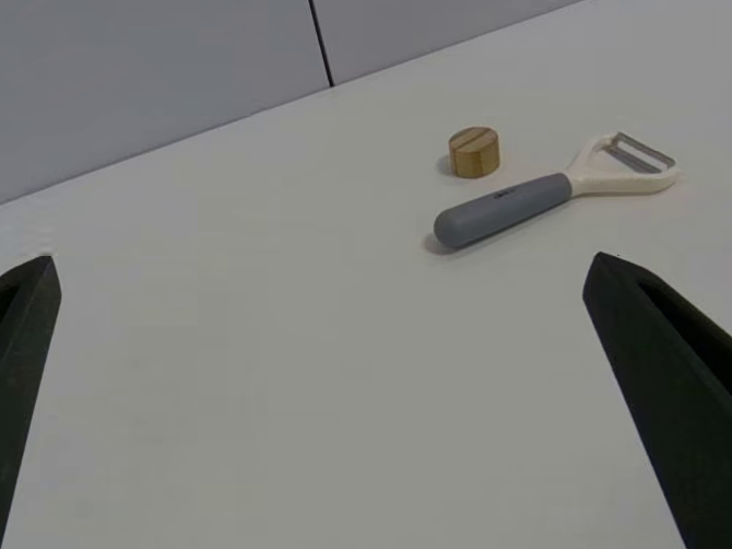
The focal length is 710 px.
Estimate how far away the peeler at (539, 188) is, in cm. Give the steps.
Actual size ≈ 15.0 cm
Opposite edges: (436, 218), (664, 154)
Size in pixels = √((664 - 436)² + (218 - 154)²) = 237 px
Distance = focal length · actual size / size in pixels = 710 · 15.0 / 237 = 44.9 cm
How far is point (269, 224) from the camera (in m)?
0.509
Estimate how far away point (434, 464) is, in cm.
32.5
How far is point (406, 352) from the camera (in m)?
0.381
